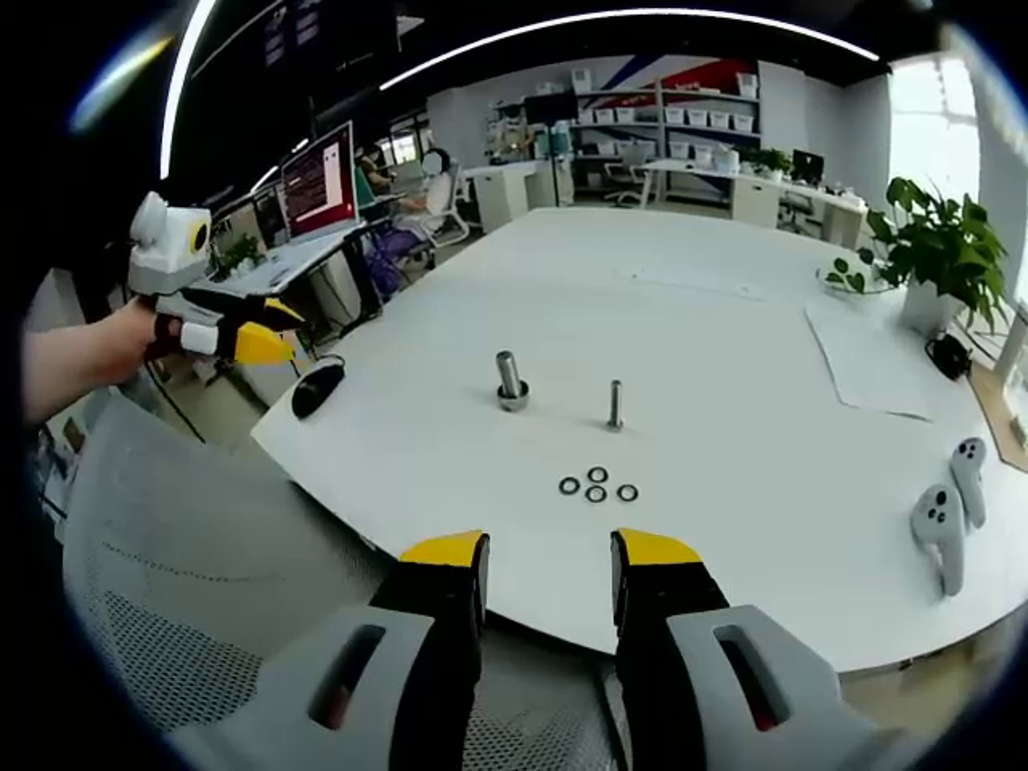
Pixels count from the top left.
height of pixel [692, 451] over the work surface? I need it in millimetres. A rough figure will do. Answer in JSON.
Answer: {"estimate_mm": 0}
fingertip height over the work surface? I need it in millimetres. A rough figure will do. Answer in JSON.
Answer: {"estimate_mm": 141}
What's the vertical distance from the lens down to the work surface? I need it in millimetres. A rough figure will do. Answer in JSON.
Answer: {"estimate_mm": 268}
